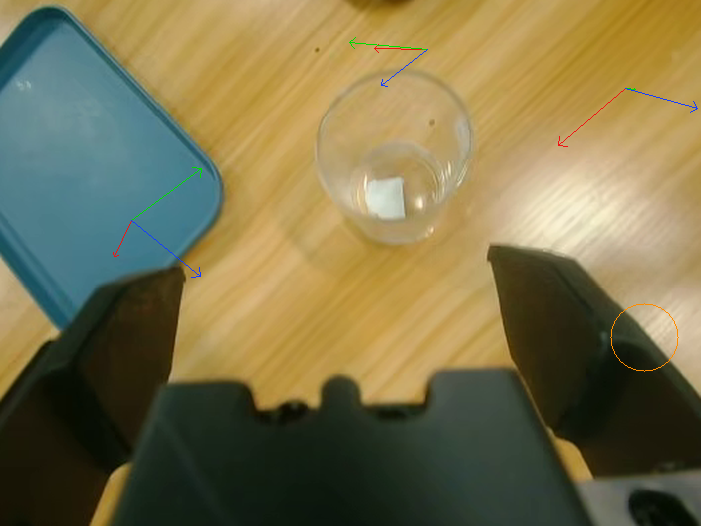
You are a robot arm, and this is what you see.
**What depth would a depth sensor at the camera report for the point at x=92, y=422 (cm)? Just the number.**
7.4

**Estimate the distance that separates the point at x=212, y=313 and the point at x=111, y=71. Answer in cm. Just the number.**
20.4

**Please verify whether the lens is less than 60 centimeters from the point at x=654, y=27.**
yes

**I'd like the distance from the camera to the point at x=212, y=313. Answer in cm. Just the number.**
28.3

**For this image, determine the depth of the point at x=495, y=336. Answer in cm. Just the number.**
25.2

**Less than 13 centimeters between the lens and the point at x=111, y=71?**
no

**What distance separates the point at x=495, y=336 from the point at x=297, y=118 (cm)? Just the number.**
19.9

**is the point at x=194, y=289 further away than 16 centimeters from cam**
yes

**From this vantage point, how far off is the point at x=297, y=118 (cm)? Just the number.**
28.6

